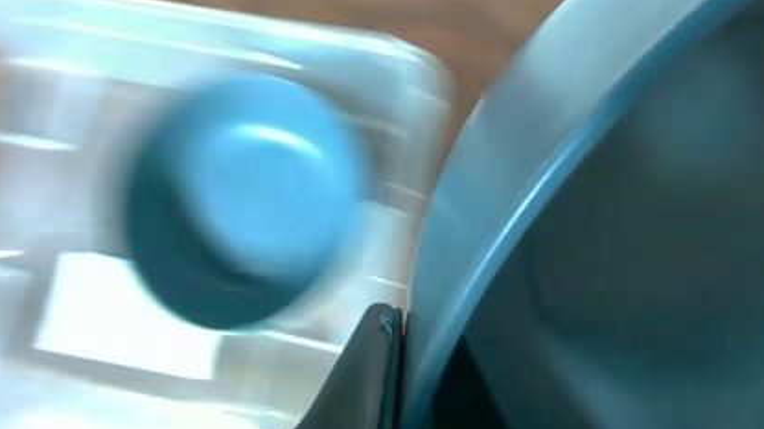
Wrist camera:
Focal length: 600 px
object width the blue bowl: 16.8 cm
